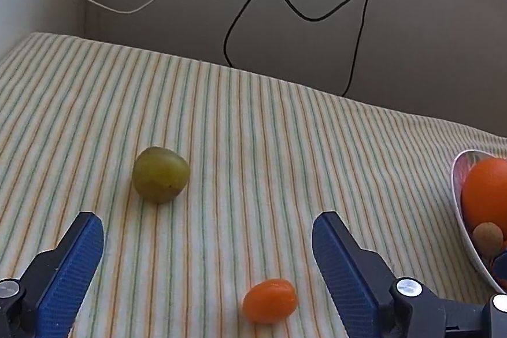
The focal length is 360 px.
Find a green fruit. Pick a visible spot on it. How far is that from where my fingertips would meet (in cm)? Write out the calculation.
Where the fingertips would meet: pixel (208, 214), depth ≈ 13.1 cm
Green fruit: pixel (158, 173), depth ≈ 19.7 cm
Forward = object depth - fingertip depth = 19.7 - 13.1 = 6.6 cm
Right of the fingertips ≈ -2.8 cm
Down from the fingertips ≈ -0.6 cm
Total distance = sqrt(forward^2 + right^2 + down^2) = sqrt(6.6^2 + (-2.8)^2 + (-0.6)^2) = 7.2 cm
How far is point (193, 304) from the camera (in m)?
0.164
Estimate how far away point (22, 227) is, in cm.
17.3
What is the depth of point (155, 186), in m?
0.197
